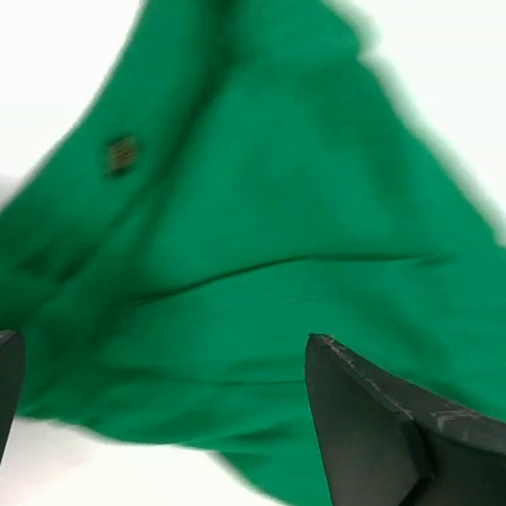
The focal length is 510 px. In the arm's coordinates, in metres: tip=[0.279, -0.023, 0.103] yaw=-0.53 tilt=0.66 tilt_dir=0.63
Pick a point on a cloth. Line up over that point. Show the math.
Cloth: at (293, 296)
Going straight down, the gripper lands at: (112, 268)
Error right in the picture ≈ 0.092 m
Error up in the picture ≈ -0.020 m
Picture right, in the arm's axes = (cos(yaw), sin(yaw)) = (cos(-0.53), sin(-0.53)) = (0.863, -0.506)
Picture up, in the arm's axes = (-sin(yaw), cos(yaw)) = (0.506, 0.863)
Move = error right · picture right + error up · picture up = 0.092 · (0.863, -0.506) + (-0.020) · (0.506, 0.863) = (0.069, -0.064) m
Target = tip + move = (0.279, -0.023) + (0.069, -0.064) = (0.348, -0.087) m
Length of the move = √(0.069² + (-0.064)²) = 0.094 m
Lined up before moving (within 0.02 m)? 0.094 ≥ 0.02, so no
